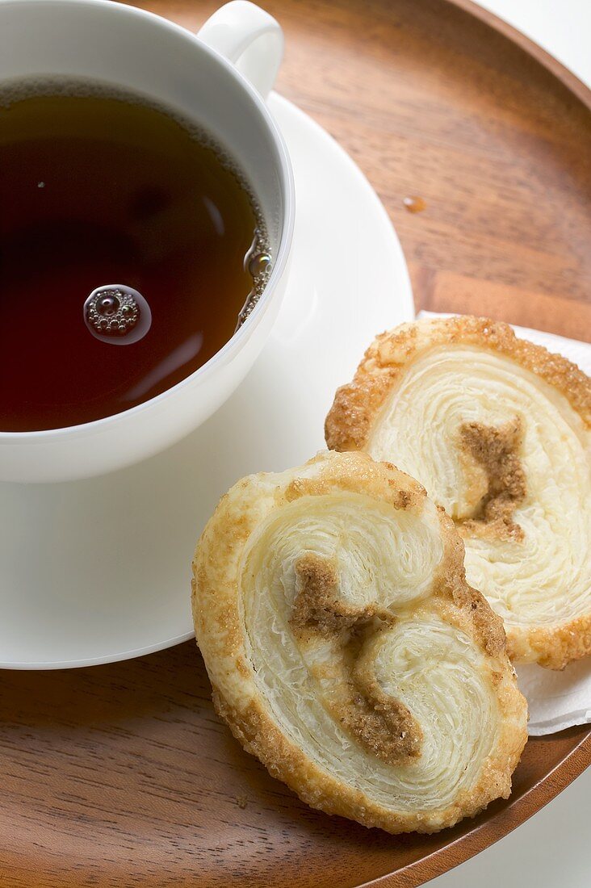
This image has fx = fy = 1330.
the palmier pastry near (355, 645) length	2.8 inches
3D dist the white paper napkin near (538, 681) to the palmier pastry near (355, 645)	1.5 inches
